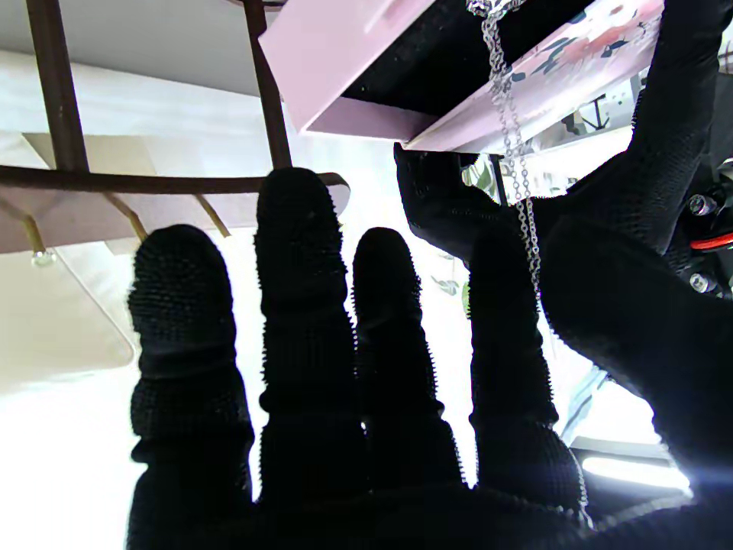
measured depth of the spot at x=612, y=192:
0.156 m
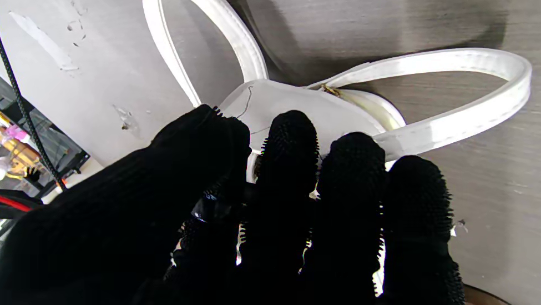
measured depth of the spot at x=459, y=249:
0.264 m
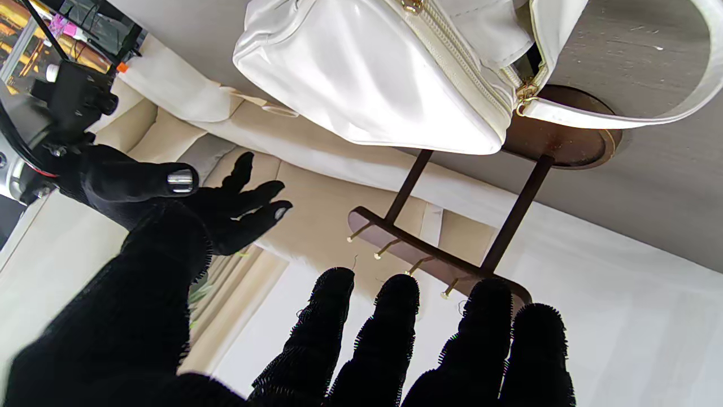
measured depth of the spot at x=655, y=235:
0.404 m
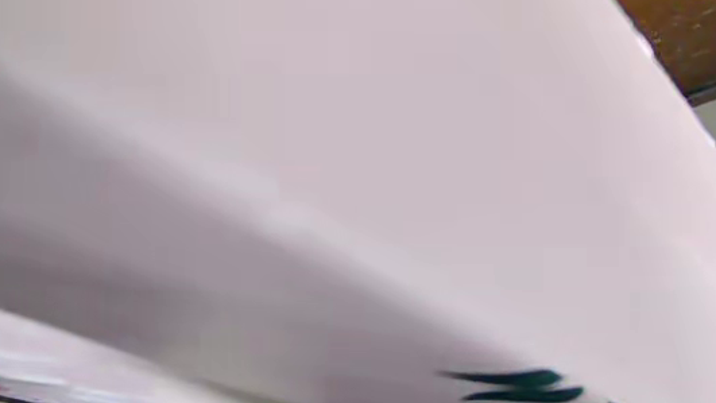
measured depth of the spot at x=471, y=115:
0.059 m
